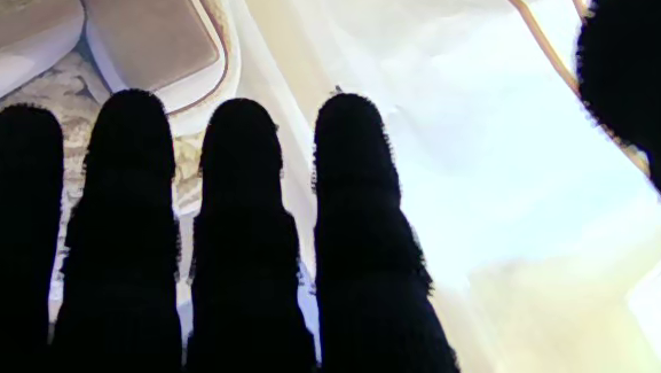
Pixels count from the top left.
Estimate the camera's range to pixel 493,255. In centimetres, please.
Close to 60.3 cm.
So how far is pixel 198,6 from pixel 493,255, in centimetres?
Straight line: 34.1 cm.
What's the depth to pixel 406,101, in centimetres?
Close to 58.8 cm.
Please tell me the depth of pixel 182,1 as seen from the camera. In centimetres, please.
Close to 50.8 cm.
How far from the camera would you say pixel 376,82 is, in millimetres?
Depth: 580 mm.
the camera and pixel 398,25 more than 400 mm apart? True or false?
True.
